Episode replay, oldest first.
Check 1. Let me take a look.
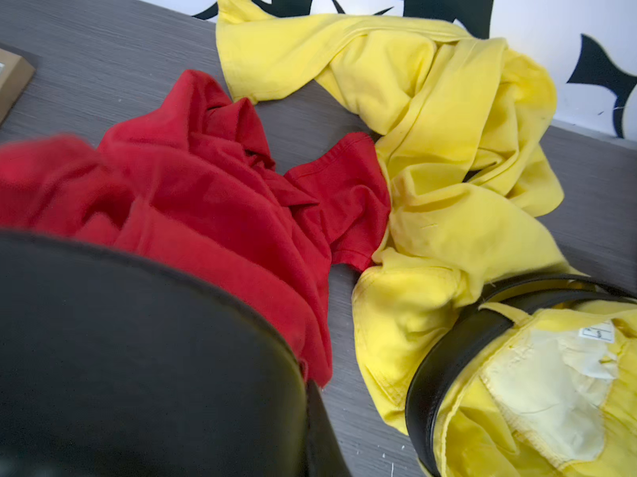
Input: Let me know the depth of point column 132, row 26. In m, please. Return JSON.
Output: {"answer_m": 0.383}
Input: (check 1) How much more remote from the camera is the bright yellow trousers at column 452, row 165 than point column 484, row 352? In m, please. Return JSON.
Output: {"answer_m": 0.078}
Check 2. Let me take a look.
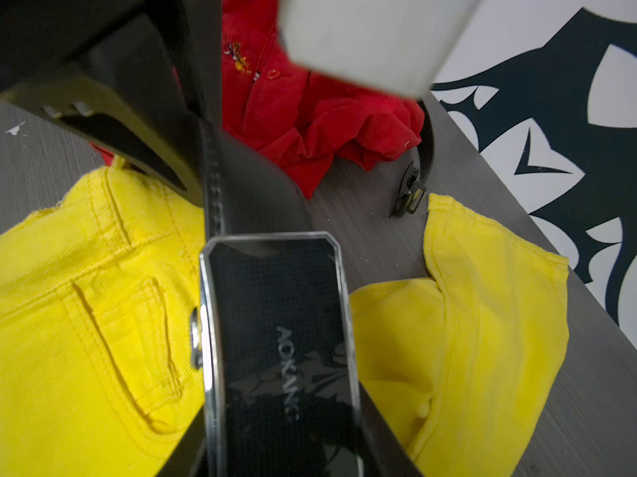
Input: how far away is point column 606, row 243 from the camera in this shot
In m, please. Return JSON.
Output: {"answer_m": 0.405}
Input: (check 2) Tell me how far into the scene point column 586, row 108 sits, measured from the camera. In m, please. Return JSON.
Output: {"answer_m": 0.388}
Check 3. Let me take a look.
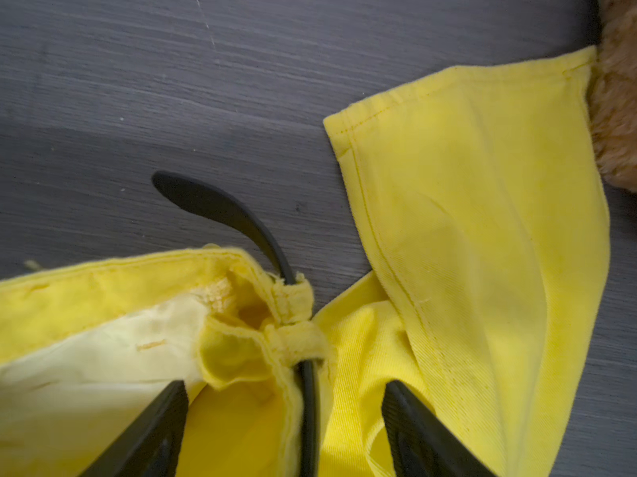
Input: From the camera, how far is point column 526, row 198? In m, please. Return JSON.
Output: {"answer_m": 0.202}
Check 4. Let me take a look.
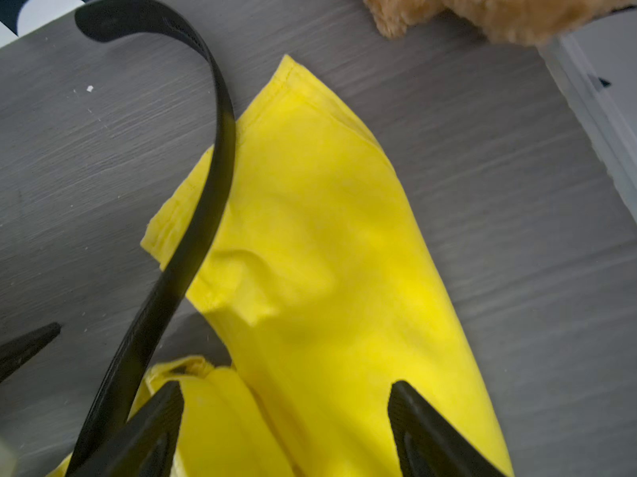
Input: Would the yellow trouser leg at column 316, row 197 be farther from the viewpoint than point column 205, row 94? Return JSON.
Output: {"answer": false}
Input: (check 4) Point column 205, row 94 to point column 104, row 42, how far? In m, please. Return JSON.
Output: {"answer_m": 0.152}
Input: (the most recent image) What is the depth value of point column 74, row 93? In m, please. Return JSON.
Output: {"answer_m": 0.273}
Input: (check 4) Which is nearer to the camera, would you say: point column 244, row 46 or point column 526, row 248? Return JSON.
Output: {"answer": "point column 526, row 248"}
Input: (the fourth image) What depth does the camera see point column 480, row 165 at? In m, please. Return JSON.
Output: {"answer_m": 0.217}
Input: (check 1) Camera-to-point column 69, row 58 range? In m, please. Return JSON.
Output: {"answer_m": 0.362}
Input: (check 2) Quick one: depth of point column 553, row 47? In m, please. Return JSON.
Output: {"answer_m": 0.394}
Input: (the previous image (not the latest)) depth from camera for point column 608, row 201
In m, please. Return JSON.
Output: {"answer_m": 0.212}
